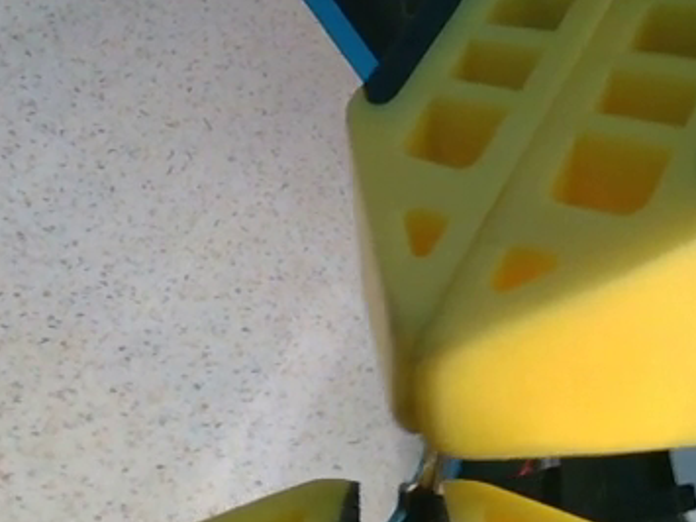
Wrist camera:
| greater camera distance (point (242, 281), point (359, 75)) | point (359, 75) |
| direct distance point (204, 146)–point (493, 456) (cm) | 40.2 |
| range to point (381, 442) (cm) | 46.9 |
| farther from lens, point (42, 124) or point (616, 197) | point (42, 124) |
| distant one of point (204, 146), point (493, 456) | point (204, 146) |
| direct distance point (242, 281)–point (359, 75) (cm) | 28.0 |
